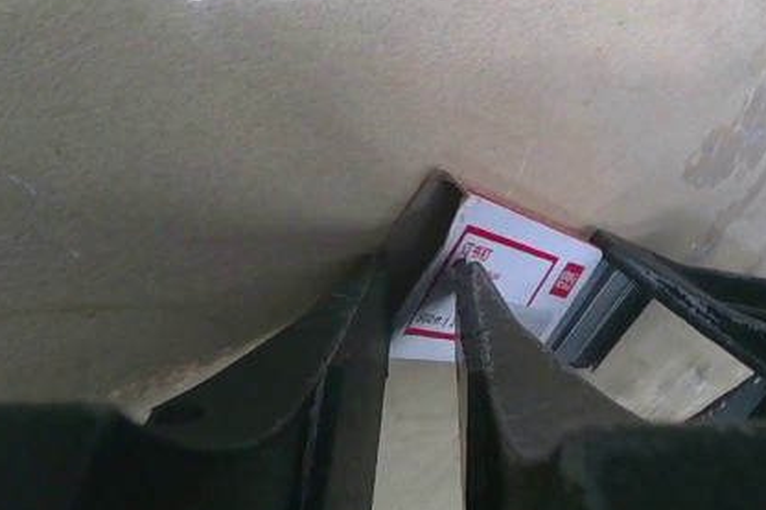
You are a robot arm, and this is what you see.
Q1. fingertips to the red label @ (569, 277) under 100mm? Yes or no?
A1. yes

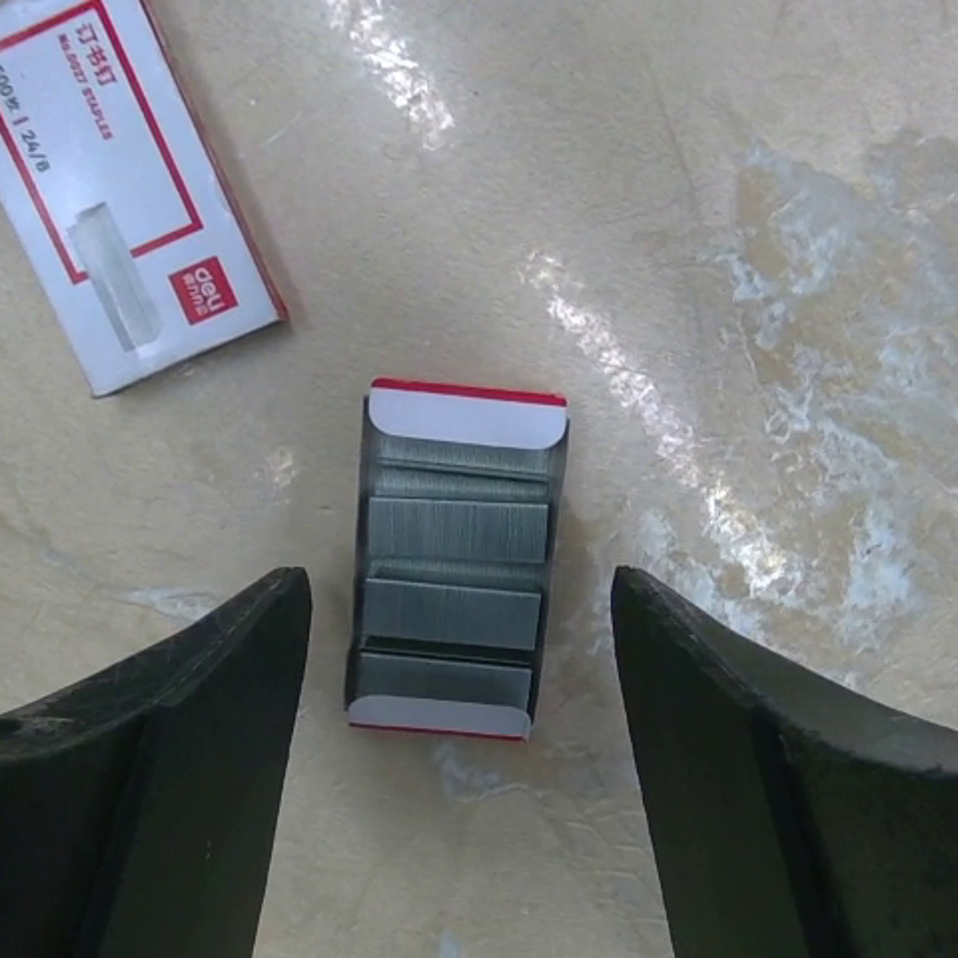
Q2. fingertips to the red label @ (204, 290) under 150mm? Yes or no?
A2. yes

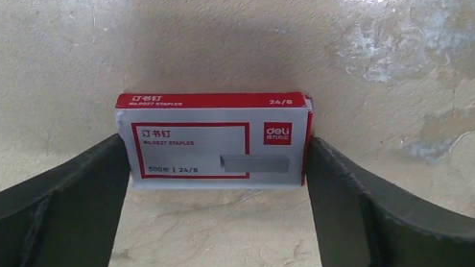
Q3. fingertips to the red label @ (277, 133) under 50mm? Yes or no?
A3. yes

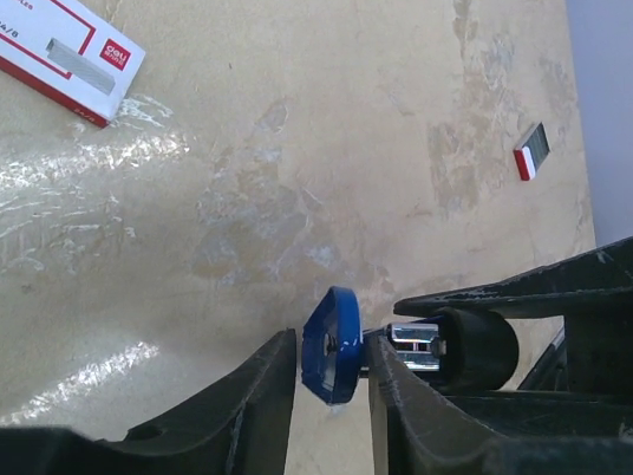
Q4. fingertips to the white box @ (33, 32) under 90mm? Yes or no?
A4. no

